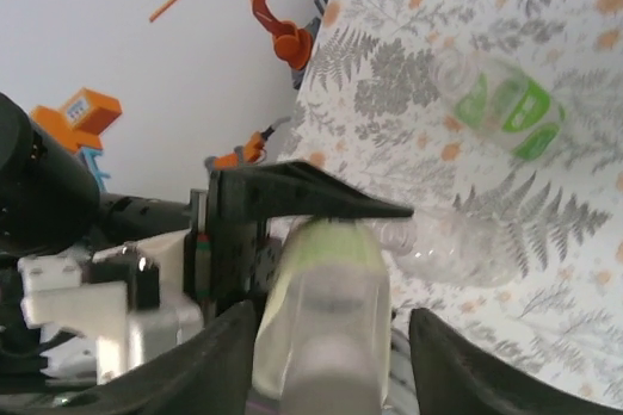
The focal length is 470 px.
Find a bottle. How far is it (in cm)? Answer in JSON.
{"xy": [492, 95], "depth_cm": 35.5}
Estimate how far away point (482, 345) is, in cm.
46.2
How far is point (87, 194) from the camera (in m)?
0.230
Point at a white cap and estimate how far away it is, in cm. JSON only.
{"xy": [329, 392], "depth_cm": 13.0}
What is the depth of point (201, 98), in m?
0.730
